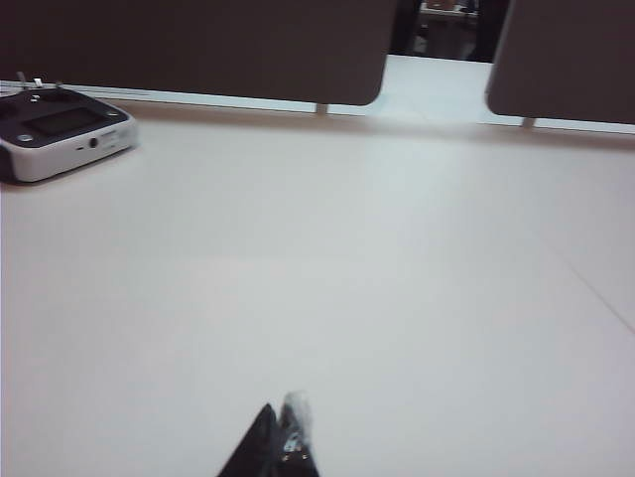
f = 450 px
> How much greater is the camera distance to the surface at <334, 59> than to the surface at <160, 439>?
52.0 cm.
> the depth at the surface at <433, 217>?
51.4 cm.
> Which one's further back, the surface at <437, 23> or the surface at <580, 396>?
The surface at <437, 23>.
